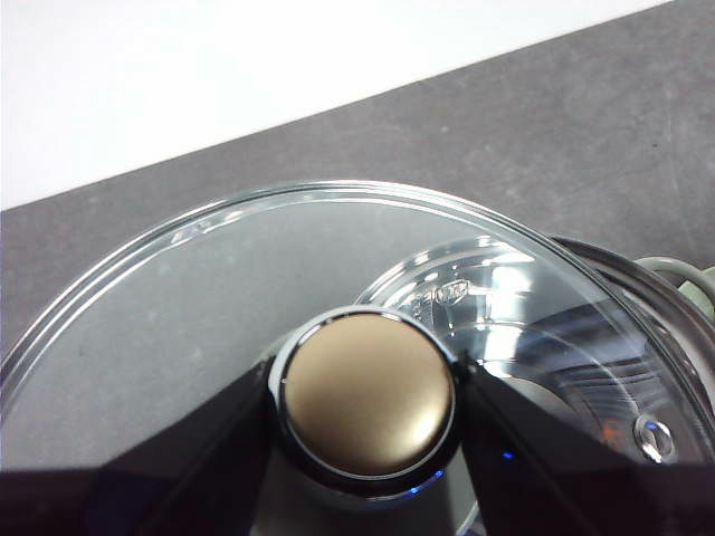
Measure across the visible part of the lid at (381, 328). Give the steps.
Physical span ≈ 19.5 cm
Edge pixels: (30, 328), (650, 328)
Span in pixels = 650 − 30 = 620 px
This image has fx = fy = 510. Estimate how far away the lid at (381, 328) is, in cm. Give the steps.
Distance = focal length × physical span / span in pixels = 510 × 19.5 / 620 = 16.0 cm
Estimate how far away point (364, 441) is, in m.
0.098
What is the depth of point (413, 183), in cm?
63.0
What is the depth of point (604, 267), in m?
0.321
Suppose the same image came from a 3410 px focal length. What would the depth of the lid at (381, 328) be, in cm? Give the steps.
Distance = focal length × physical span / span in pixels = 3410 × 19.5 / 620 = 107.2 cm
